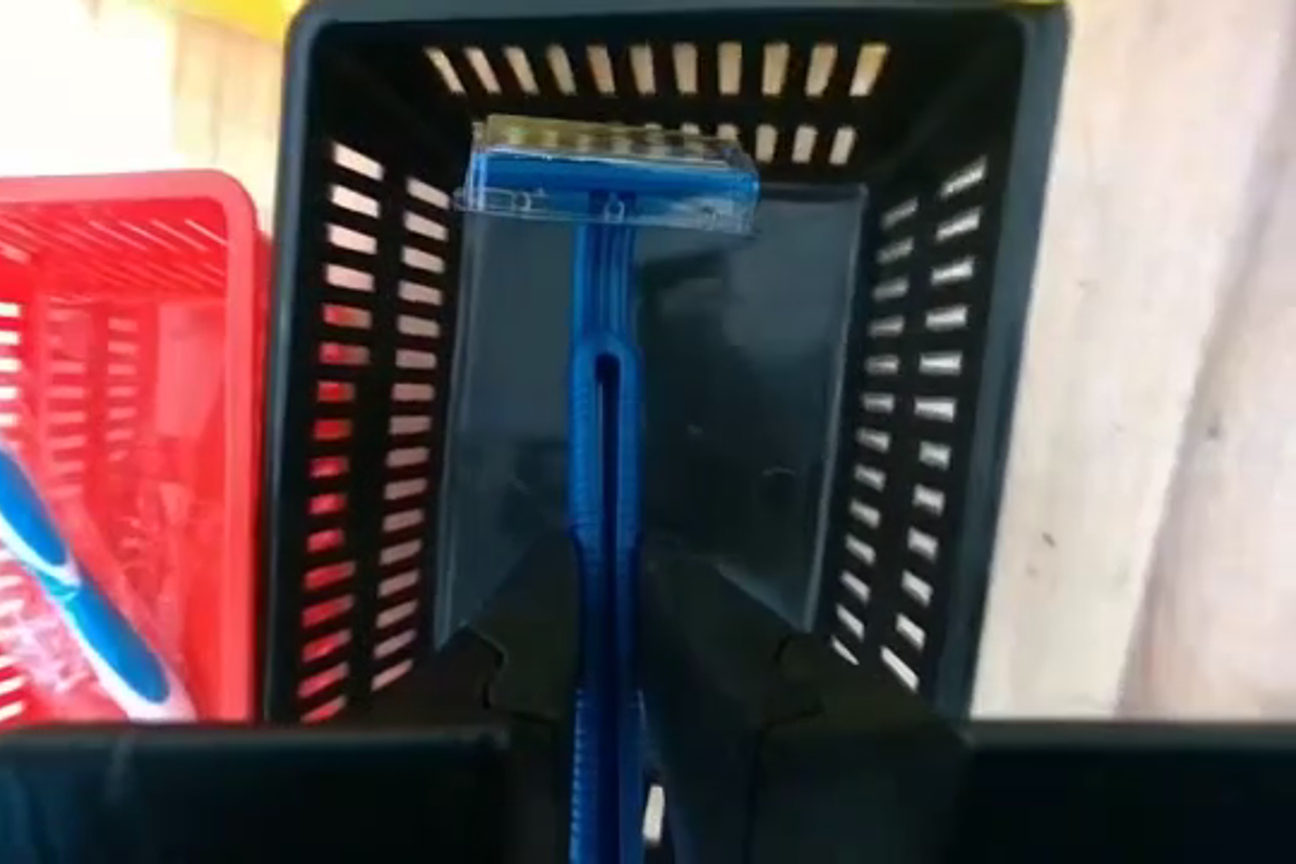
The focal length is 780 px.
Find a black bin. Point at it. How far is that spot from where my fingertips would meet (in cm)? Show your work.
Where the fingertips would meet: pixel (608, 575), depth: about 11.0 cm
Black bin: pixel (831, 327), depth: about 15.6 cm
Forward = object depth - fingertip depth = 15.6 - 11.0 = 4.6 cm
Right of the fingertips: about 4.9 cm
Down from the fingertips: about -4.2 cm
Total distance = sqrt(forward^2 + right^2 + down^2) = sqrt(4.6^2 + 4.9^2 + (-4.2)^2) = 7.9 cm
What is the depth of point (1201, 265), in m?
0.142
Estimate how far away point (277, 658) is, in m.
0.133
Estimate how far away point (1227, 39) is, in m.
0.139
